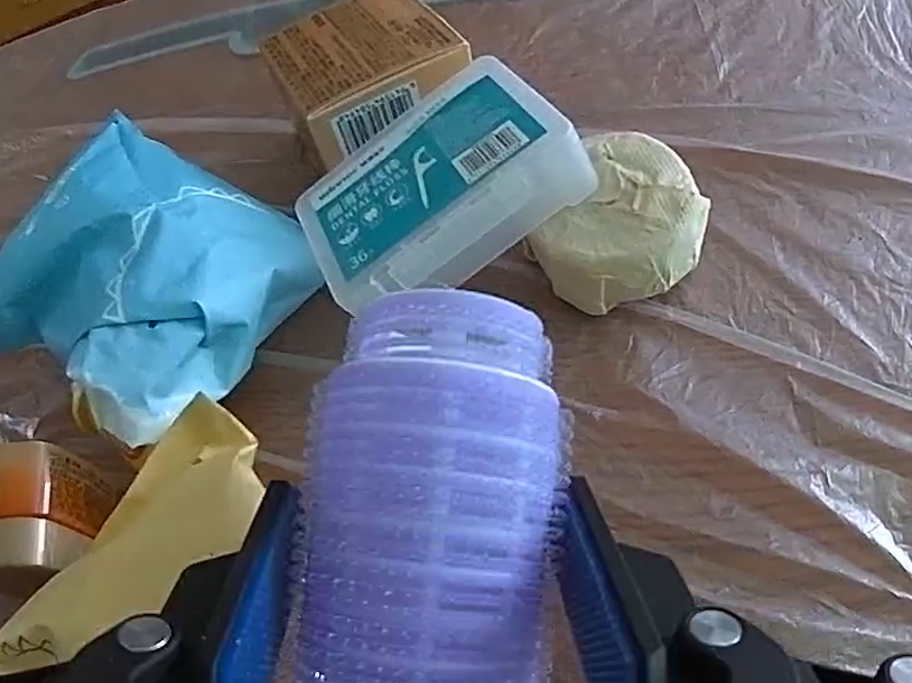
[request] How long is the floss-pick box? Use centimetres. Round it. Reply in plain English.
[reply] From one end to the other, the floss-pick box is roughly 8 centimetres.
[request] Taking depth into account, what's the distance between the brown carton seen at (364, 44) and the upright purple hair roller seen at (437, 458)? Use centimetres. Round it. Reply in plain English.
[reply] Straight-line distance, the brown carton to the upright purple hair roller: 16 centimetres.
